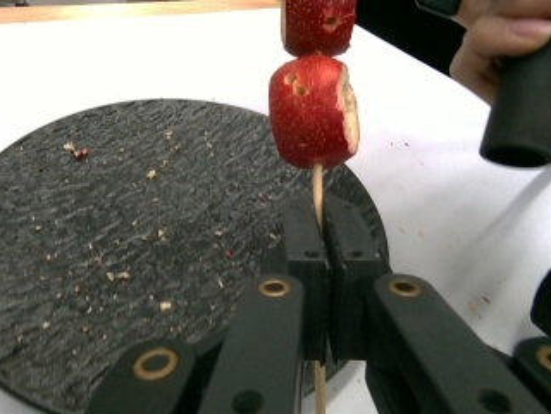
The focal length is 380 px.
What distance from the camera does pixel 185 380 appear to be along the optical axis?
0.179ft

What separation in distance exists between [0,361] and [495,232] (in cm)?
28.5

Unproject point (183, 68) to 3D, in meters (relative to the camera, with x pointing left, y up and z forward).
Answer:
(0.085, 0.128, 0.344)

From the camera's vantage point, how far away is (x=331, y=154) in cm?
9.2

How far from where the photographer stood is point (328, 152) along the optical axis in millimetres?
92

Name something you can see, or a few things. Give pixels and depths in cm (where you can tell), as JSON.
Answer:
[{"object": "plate", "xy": [71, 259], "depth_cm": 17.1}, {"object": "thin wooden skewer", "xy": [314, 183]}]

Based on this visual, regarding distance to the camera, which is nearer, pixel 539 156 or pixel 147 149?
pixel 539 156

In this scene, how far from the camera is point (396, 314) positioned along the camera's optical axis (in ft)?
0.21

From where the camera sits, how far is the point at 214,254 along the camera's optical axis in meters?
0.19

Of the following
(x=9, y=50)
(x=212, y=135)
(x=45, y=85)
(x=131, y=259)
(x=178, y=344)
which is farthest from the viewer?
(x=9, y=50)

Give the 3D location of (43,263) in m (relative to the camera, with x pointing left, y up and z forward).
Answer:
(0.102, -0.025, 0.165)

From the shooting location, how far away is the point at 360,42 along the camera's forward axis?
0.49 metres

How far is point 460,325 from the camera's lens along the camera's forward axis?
60mm

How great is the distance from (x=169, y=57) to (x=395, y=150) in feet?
0.74

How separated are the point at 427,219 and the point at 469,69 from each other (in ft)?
0.43

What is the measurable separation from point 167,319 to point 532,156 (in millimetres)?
154

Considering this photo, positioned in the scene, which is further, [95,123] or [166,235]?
[95,123]

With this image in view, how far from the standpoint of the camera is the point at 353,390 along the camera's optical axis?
0.539ft
